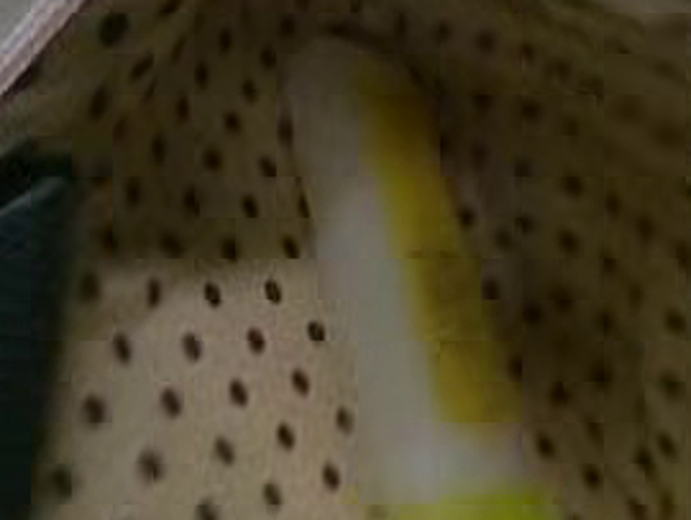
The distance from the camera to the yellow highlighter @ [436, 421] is 13 centimeters.
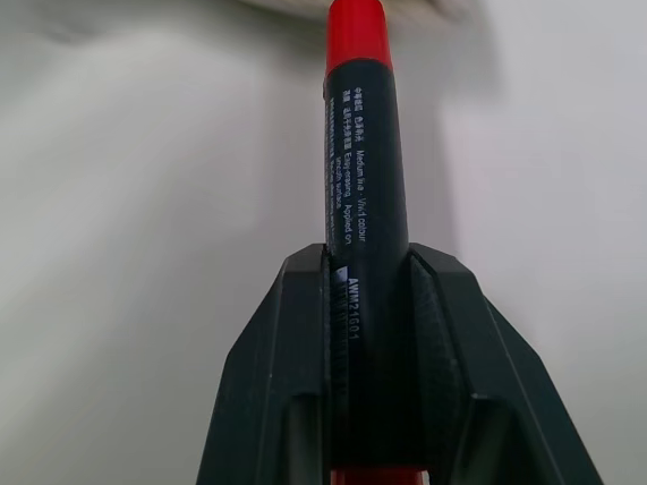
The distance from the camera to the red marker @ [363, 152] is 9 centimeters.
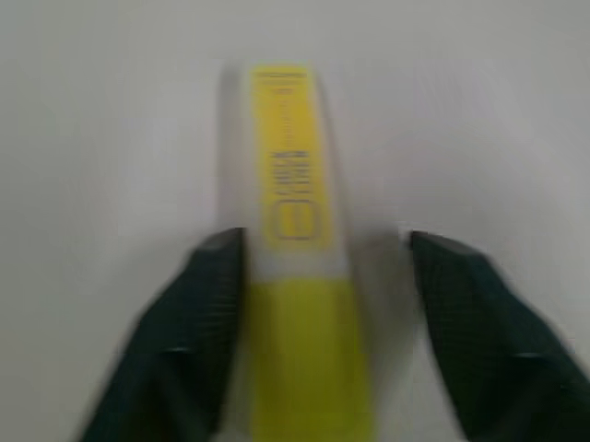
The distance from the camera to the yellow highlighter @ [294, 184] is 10 centimeters.
